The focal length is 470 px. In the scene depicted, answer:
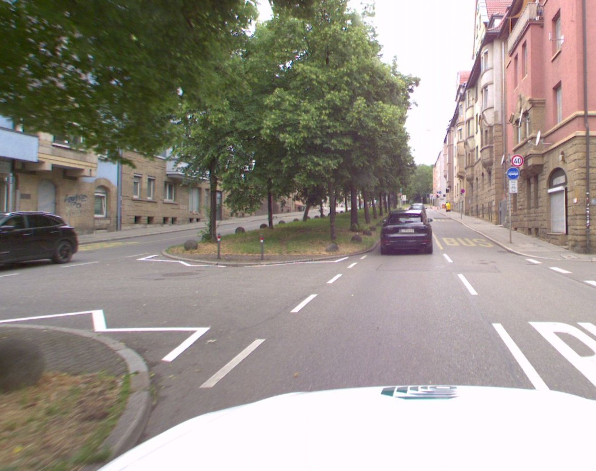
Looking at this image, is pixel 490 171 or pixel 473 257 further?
pixel 490 171

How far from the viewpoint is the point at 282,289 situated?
30.8ft

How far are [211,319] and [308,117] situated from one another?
11.0m

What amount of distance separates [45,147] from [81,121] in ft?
73.2

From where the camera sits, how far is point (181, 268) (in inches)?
581

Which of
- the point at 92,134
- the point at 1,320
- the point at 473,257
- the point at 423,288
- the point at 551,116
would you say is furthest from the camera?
the point at 551,116

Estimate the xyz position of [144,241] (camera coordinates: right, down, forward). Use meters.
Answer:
(-7.22, 0.25, 25.87)

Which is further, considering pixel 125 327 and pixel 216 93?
pixel 125 327

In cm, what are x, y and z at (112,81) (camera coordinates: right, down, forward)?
(-172, -150, 506)

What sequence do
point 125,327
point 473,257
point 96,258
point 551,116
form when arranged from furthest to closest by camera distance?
point 551,116 → point 96,258 → point 473,257 → point 125,327

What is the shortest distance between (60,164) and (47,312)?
20.0m

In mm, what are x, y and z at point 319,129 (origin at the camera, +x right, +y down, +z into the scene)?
(894, -3823, 17187)

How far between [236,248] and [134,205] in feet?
57.2

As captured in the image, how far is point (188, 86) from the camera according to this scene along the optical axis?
5.04 meters

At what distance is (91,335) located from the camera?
6.57 metres

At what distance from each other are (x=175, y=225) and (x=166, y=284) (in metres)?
28.9

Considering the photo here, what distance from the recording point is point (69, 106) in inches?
200

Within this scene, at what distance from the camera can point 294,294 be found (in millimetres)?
9009

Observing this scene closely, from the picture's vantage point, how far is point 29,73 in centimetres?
508

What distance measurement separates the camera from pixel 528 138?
21499mm

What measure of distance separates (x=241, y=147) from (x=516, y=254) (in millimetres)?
13085

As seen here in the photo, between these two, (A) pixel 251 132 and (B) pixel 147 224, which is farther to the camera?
(B) pixel 147 224

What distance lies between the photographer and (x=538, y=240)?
2124 cm
